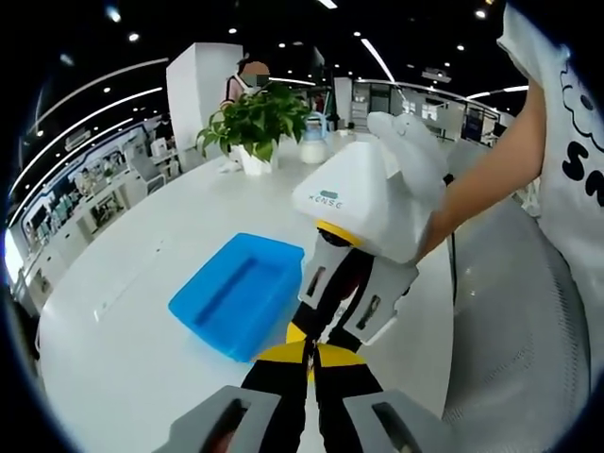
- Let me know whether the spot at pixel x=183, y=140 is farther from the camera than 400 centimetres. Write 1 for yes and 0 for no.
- 0
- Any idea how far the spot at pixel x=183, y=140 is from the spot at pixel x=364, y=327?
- 348.9 centimetres.
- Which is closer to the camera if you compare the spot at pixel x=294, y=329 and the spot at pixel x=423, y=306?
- The spot at pixel x=294, y=329.
